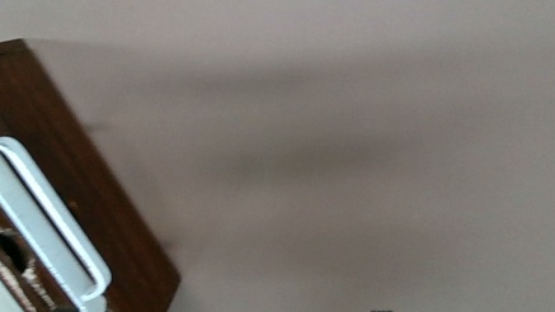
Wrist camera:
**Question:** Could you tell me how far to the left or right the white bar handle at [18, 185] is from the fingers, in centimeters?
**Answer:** left: 19.7 cm

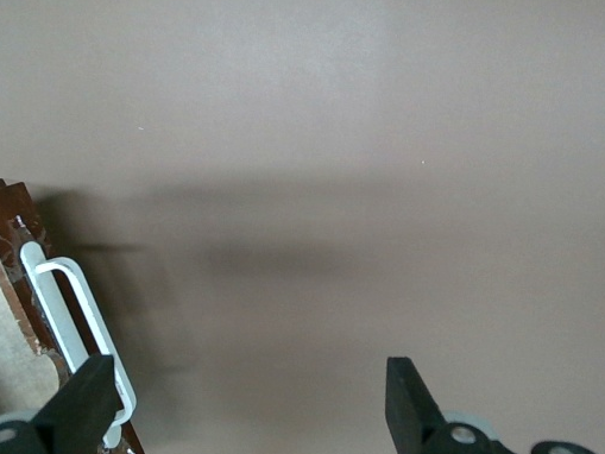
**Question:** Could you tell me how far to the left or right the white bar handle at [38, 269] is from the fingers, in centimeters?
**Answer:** left: 19.9 cm

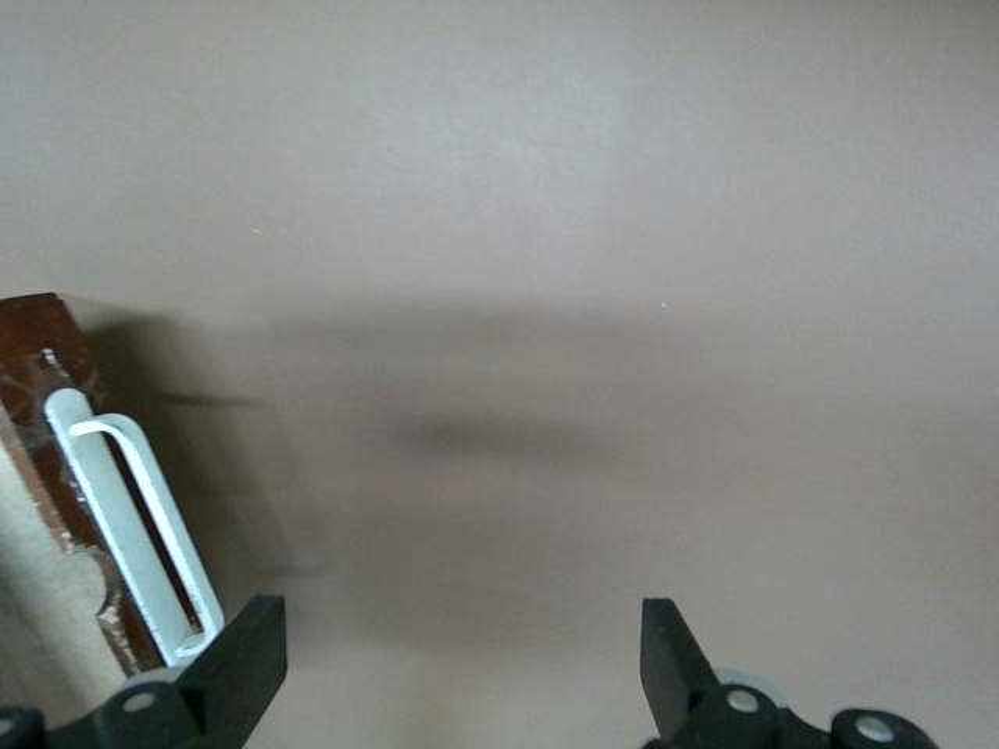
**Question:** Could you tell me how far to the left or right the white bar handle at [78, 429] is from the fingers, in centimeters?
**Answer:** left: 24.1 cm

